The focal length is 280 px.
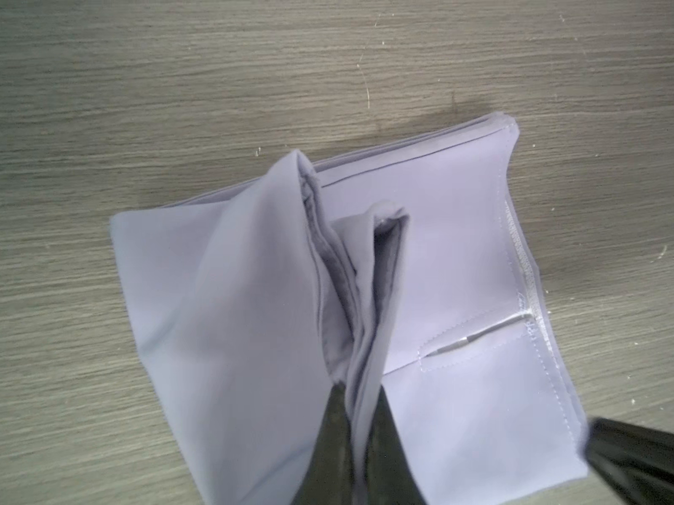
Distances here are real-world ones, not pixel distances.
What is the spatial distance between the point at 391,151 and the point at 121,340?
0.202 m

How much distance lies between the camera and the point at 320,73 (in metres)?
0.188

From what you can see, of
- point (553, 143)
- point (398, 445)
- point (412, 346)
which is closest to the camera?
point (398, 445)

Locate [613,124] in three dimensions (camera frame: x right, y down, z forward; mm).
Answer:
(217, -94, 204)

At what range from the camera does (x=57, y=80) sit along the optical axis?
177mm

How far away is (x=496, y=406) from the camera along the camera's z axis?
0.601 ft

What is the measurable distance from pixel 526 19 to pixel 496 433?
0.277 m

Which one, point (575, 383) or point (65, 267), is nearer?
point (65, 267)

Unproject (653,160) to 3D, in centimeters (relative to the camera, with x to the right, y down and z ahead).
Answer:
(25.2, -6.9, 20.7)

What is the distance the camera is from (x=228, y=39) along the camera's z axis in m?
0.184

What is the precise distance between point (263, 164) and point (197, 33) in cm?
8.8

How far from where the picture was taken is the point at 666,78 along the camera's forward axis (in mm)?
208

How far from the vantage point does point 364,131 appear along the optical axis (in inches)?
7.47

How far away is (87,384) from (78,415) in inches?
0.67

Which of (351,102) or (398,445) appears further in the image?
(351,102)

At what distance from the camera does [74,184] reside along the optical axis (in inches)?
7.01

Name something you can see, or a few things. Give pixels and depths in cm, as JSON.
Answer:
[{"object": "flat layers", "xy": [464, 262], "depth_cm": 18.6}]

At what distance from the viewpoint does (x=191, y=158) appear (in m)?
0.183
